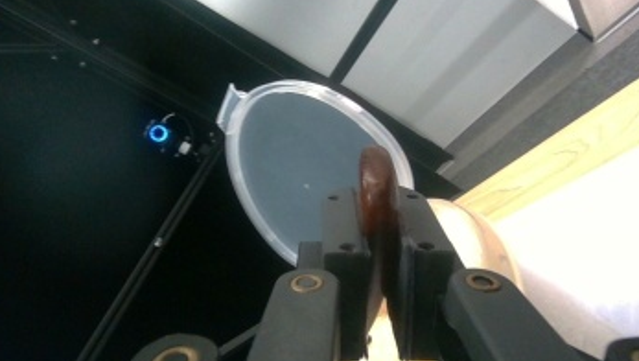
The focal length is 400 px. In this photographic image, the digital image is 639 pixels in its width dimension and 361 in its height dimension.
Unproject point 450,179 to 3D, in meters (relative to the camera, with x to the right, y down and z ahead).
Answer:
(0.658, -0.004, 1.987)

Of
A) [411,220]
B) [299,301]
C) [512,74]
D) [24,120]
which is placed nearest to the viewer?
[299,301]

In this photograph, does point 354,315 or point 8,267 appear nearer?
point 354,315

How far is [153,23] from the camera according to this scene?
1457 mm

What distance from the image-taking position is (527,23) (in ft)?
5.12

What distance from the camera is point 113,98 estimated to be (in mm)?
1431

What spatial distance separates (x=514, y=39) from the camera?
1.62 meters

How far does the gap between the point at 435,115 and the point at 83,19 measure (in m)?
1.51

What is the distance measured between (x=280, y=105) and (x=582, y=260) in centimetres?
25.2

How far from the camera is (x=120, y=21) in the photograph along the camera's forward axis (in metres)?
1.46

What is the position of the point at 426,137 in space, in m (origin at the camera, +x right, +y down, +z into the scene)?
(0.557, -0.223, 2.071)

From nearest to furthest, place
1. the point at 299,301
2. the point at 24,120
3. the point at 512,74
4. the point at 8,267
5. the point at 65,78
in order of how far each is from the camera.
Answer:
the point at 299,301 < the point at 8,267 < the point at 24,120 < the point at 65,78 < the point at 512,74

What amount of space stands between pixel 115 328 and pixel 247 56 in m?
0.97

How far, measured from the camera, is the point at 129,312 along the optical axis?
1111mm

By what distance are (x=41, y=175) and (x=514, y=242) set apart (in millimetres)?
1312

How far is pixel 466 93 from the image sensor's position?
6.027ft

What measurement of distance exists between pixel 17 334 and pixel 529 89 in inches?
78.20

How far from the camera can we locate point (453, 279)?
0.07 m

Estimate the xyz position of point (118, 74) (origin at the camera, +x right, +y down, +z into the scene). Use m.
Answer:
(-0.706, -0.372, 1.449)

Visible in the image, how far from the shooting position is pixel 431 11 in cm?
160.4

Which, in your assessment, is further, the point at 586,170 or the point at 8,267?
the point at 8,267

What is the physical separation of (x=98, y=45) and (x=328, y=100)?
59.68 inches

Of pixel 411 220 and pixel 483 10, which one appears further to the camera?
pixel 483 10
